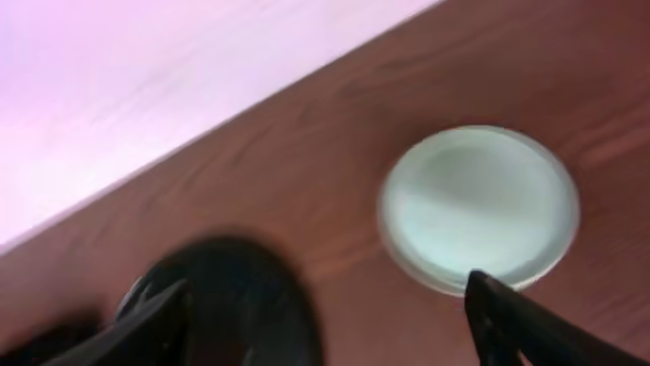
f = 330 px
From where the camera sits, does the pale wall at (152, 92) lie nearer than pixel (105, 186)? Reply YES or NO. Answer: YES
From where the camera sits, does pixel (608, 117) lie nearer than pixel (243, 80)? Reply YES or NO. Answer: YES
From where the camera sits, does pixel (36, 341) lie nearer than pixel (541, 81)? Reply YES or NO. Answer: NO
What's the distance between the pale wall at (152, 92) and pixel (105, 186)? A rough figure will do. Answer: roughly 0.27 m
What's the depth of pixel (197, 58) in this frame? A rough figure will do. Answer: roughly 0.50 m
